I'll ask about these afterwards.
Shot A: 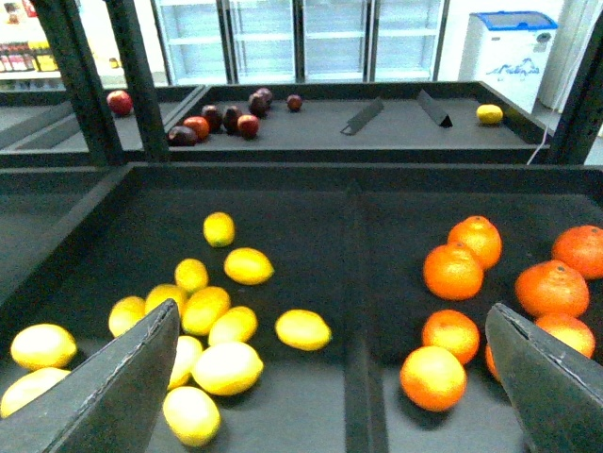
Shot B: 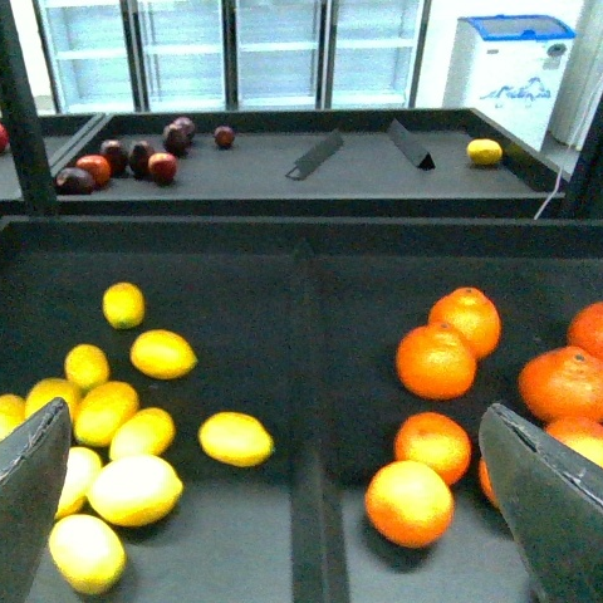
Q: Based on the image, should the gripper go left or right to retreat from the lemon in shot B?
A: Right.
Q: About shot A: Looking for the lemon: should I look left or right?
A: Left.
